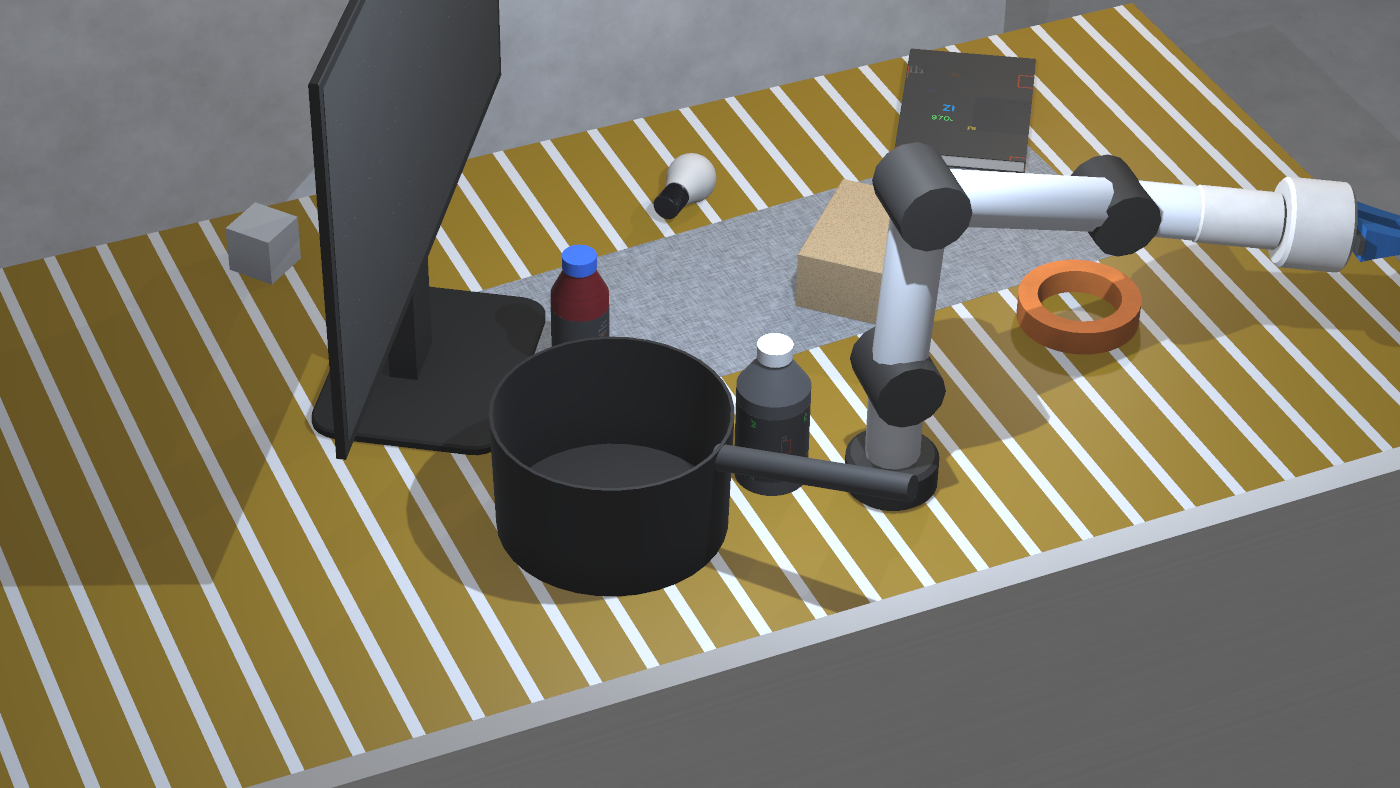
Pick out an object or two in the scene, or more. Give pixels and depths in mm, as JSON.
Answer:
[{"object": "bulb", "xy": [685, 184], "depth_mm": 3004}]

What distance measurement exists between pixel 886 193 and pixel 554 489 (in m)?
0.352

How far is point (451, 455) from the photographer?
2.744 metres

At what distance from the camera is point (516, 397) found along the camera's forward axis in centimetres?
266.9

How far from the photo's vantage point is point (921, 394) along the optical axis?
262.5cm

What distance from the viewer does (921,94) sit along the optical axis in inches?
124.72

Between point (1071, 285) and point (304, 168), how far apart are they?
0.879 meters

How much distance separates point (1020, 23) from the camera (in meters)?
4.537

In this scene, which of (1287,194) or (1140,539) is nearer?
(1140,539)

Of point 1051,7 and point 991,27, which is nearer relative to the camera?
point 991,27

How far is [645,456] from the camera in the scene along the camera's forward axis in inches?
107.88

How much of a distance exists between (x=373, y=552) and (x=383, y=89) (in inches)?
15.42

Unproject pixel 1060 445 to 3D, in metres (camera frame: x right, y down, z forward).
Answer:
(0.310, 0.044, 2.765)

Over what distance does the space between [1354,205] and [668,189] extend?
651 mm

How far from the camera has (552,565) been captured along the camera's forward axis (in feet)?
8.532

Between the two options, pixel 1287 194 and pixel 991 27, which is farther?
pixel 991 27

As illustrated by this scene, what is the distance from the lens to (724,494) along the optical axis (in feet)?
8.604

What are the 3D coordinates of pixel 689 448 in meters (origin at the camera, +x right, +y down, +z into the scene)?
(-0.009, 0.046, 2.724)
